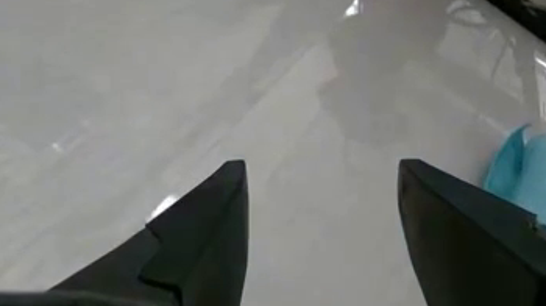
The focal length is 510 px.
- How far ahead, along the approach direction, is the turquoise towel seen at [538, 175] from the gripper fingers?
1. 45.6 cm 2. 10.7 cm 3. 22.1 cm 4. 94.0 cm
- 3.
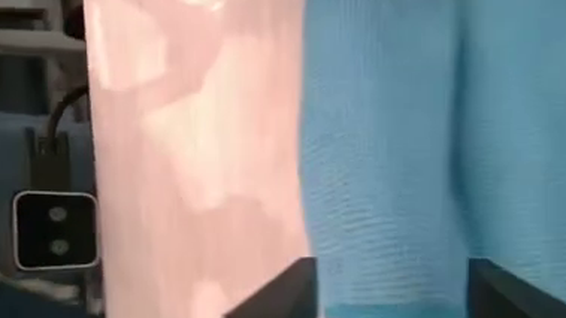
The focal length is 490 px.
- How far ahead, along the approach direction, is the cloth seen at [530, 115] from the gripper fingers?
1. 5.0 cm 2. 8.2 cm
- 1.
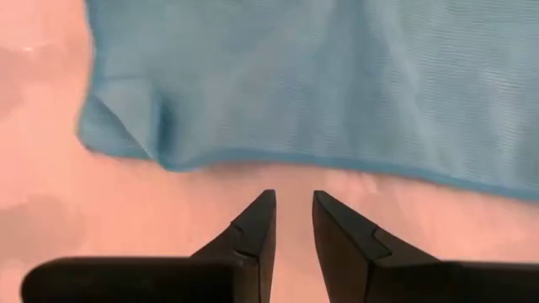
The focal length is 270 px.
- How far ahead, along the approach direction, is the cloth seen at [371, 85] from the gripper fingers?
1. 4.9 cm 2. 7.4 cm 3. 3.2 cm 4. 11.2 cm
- 2.
